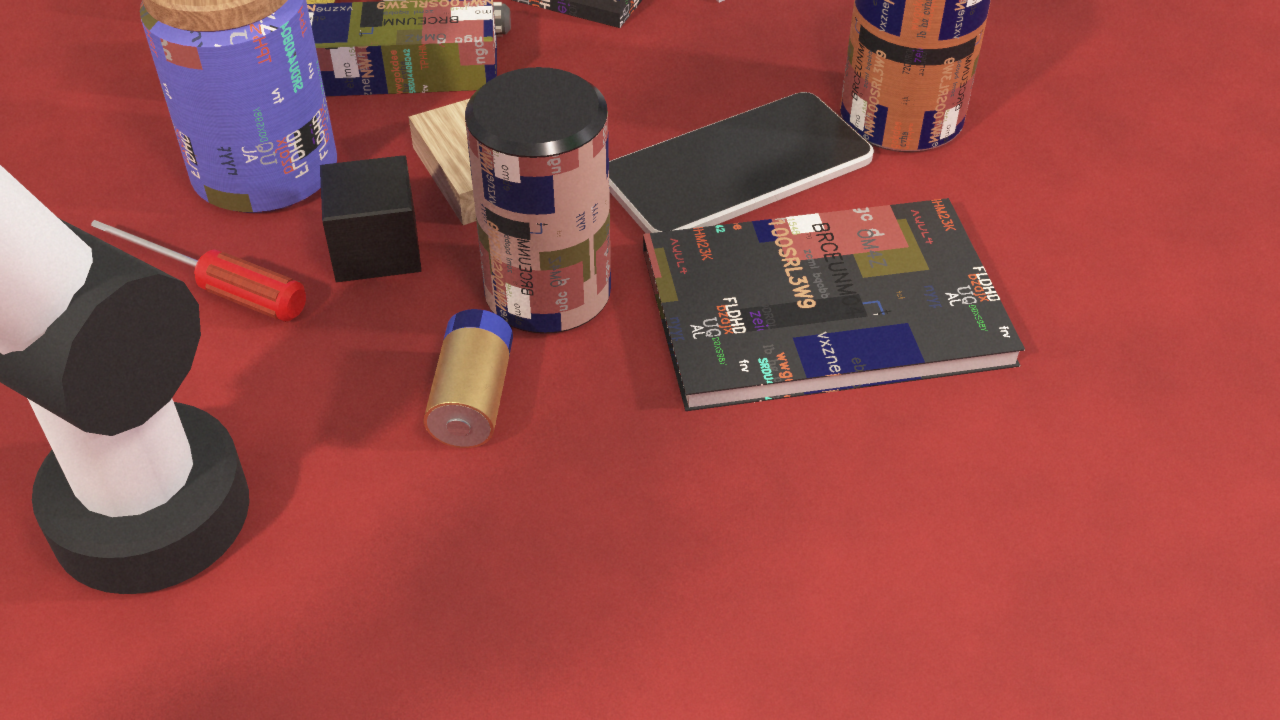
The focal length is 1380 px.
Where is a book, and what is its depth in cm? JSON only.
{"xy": [825, 303], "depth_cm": 70.3}
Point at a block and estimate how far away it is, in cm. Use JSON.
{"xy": [369, 218], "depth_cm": 70.3}
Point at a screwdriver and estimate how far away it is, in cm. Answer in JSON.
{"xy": [234, 279], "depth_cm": 70.3}
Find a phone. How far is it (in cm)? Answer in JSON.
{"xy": [736, 164], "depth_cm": 78.6}
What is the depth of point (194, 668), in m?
0.574
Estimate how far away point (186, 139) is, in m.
0.737
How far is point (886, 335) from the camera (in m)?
0.688
